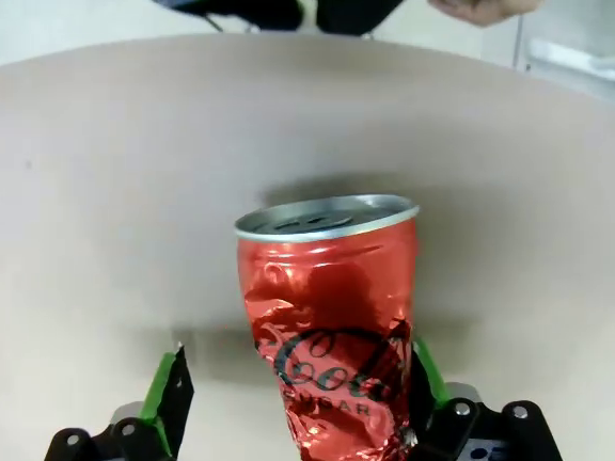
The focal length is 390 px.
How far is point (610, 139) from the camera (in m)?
0.099
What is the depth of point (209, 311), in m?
0.134
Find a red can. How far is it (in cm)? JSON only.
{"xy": [327, 264], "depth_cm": 9.6}
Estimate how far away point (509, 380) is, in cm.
13.3
